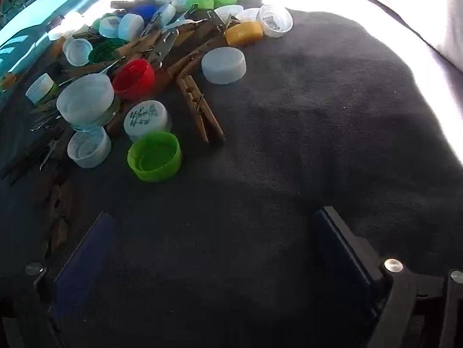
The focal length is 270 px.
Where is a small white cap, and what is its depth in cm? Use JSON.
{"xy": [223, 66], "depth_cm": 17.7}
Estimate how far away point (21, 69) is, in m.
0.307
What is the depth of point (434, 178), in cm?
9.7
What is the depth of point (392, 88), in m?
0.141
